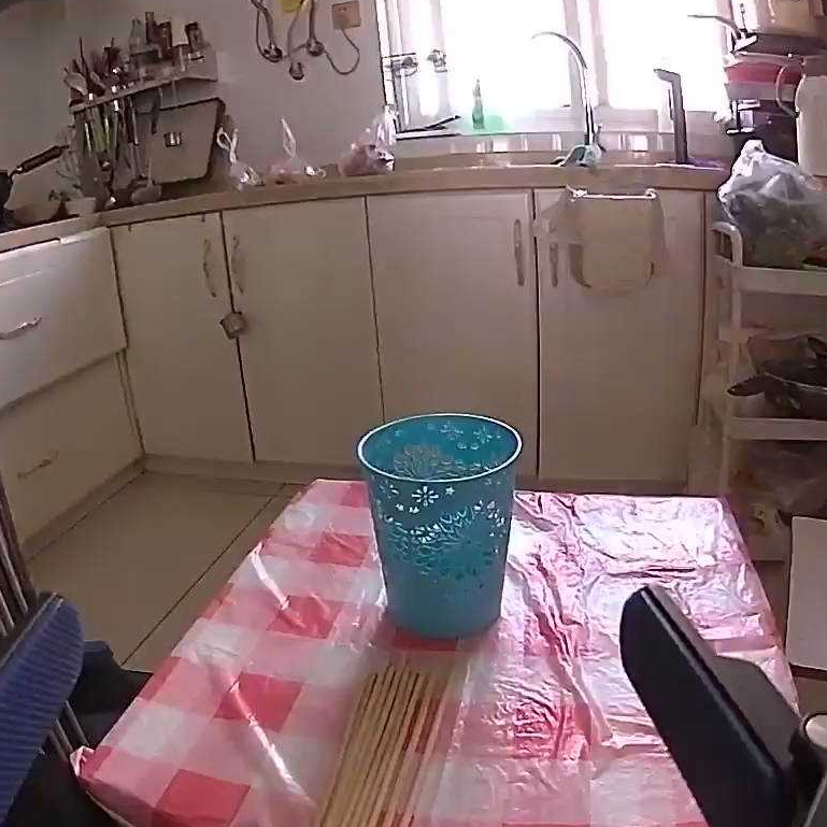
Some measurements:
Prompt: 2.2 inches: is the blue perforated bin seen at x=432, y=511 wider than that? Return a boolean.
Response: True

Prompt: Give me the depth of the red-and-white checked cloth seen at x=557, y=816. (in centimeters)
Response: ~33.5 centimeters

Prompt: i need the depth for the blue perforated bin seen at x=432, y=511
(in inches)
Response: ~18.6 inches

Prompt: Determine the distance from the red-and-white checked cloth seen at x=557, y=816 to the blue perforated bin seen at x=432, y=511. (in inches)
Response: ~9.1 inches

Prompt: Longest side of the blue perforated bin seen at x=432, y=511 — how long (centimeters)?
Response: ~19.1 centimeters

